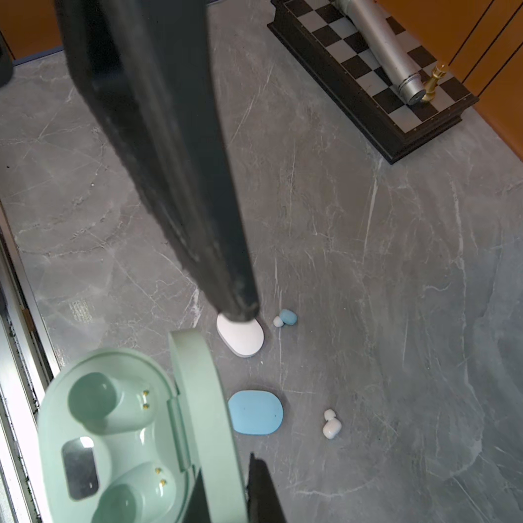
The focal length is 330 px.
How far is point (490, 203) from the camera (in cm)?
47.9
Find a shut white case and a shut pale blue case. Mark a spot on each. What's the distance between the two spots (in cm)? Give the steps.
Shut white case: at (240, 335), depth: about 36.8 cm
Shut pale blue case: at (256, 413), depth: about 34.2 cm
Offset in the image plane: about 7.3 cm
Depth offset = 36.8 - 34.2 = 2.6 cm
Total distance = sqrt(offset in the image plane^2 + depth offset^2) = sqrt(7.3^2 + 2.6^2) = 7.7 cm
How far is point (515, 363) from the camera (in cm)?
40.5
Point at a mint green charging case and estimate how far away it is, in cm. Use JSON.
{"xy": [109, 456], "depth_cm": 9.9}
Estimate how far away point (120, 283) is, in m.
0.405
